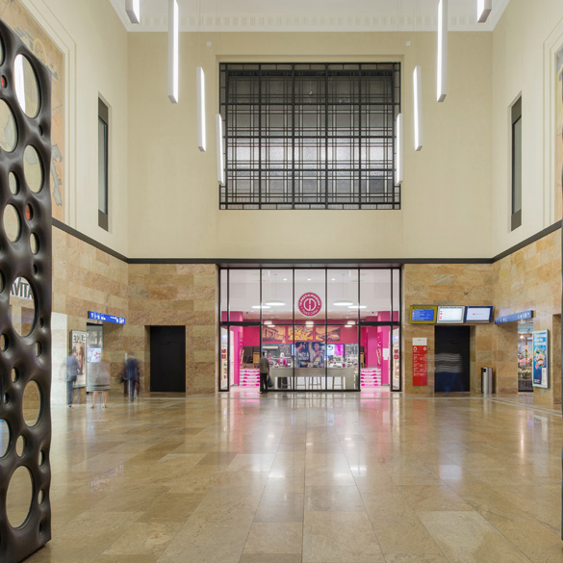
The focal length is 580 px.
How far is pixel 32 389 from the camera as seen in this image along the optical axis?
1411 cm

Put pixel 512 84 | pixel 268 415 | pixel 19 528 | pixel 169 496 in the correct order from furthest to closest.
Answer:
1. pixel 512 84
2. pixel 268 415
3. pixel 169 496
4. pixel 19 528

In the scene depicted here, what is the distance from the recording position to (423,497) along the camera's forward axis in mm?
6131

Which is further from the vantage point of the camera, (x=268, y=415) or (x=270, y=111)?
(x=270, y=111)

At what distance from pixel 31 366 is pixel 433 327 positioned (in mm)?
19502

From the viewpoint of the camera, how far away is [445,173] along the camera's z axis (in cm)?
2258

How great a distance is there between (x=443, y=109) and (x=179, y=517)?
67.8 feet

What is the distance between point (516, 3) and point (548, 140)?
597 centimetres

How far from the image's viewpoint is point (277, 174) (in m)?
23.2

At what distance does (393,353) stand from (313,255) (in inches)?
201

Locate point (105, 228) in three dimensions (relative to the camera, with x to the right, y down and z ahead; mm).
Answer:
(-6206, -1866, 20950)

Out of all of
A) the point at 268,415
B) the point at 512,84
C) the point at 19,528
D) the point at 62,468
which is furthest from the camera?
the point at 512,84

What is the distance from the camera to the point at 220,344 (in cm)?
2343

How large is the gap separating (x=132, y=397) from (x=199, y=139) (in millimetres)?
9269

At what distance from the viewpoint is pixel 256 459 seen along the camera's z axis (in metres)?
8.42

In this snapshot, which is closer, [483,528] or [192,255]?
[483,528]

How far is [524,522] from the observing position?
5181 millimetres

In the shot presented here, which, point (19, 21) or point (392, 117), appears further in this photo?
point (392, 117)

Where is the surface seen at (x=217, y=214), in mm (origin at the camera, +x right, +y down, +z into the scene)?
(-2477, -2640, 23070)

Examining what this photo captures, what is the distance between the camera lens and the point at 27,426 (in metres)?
4.58

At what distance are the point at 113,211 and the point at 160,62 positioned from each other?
640cm

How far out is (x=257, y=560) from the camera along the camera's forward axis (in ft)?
14.2

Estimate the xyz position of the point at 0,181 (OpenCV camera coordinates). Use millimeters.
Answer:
(-2016, -718, 4299)
